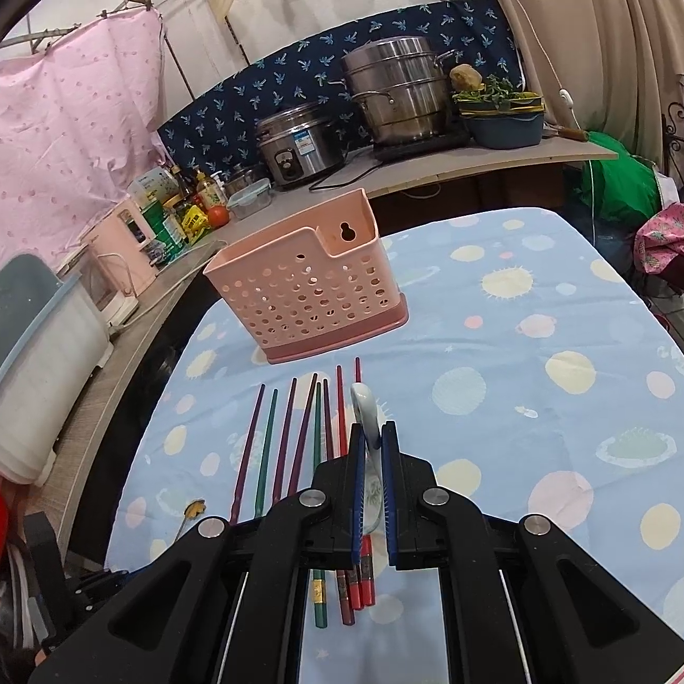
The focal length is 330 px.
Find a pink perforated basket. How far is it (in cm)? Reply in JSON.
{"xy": [311, 283], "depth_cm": 31.8}
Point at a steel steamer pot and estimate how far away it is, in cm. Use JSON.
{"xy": [396, 79], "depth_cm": 61.8}
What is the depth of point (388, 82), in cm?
62.7
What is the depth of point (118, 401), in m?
0.390
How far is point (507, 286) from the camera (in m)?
0.347
